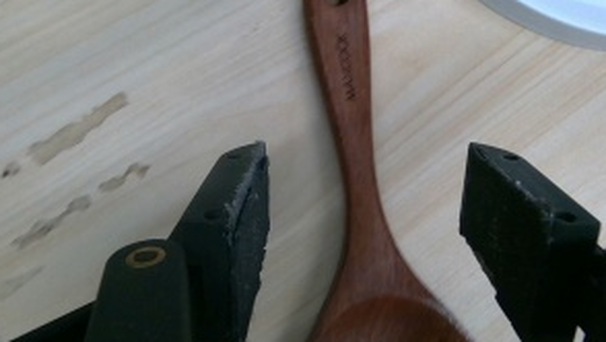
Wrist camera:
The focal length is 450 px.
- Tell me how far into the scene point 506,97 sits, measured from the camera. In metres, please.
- 0.173 metres
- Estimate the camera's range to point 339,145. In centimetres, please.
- 16.3 centimetres
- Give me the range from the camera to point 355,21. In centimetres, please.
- 16.1 centimetres
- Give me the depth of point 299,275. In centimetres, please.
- 16.4 centimetres
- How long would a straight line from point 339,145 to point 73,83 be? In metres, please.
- 0.100 metres
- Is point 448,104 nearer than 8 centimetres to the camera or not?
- No
